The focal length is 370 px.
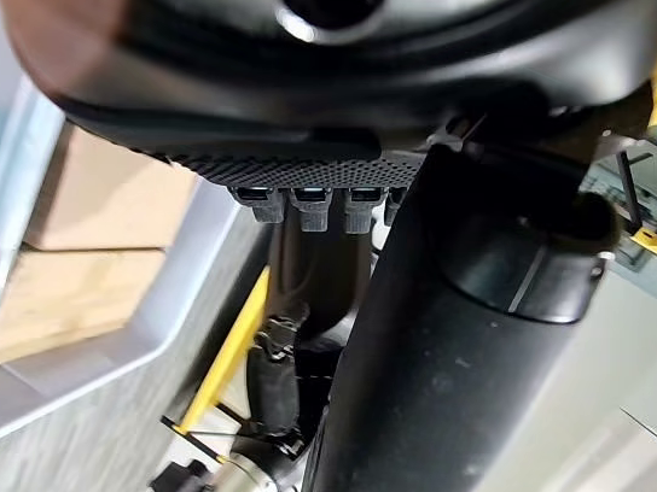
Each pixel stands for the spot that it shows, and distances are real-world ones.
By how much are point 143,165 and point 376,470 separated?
56.5 centimetres

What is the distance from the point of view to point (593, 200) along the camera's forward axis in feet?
0.187

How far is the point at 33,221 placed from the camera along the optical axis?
0.452m

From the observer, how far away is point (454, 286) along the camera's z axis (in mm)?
58

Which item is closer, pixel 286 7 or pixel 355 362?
pixel 286 7

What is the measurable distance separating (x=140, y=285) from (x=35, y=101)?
0.446 metres

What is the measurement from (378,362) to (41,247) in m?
0.544

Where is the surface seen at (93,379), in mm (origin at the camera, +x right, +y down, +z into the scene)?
(-378, 217, 600)

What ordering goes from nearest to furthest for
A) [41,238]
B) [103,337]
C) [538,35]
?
[538,35] < [41,238] < [103,337]

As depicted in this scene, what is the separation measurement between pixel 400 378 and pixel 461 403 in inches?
0.47

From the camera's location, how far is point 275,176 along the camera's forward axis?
85 millimetres

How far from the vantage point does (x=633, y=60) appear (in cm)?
4.1

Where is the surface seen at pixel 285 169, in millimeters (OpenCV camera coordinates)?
(-9, -16, 80)

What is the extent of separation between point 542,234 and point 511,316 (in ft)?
0.047

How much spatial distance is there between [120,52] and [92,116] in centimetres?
1.6

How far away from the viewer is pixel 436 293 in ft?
0.197

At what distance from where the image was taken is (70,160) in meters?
0.446

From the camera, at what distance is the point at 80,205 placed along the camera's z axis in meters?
0.488

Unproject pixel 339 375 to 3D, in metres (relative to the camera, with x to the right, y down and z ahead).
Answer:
(0.003, 0.030, 0.083)

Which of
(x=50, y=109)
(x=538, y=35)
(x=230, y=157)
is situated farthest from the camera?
(x=50, y=109)

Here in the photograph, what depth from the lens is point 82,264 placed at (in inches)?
21.82

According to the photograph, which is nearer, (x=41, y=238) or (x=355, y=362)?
(x=355, y=362)

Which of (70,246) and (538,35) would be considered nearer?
(538,35)
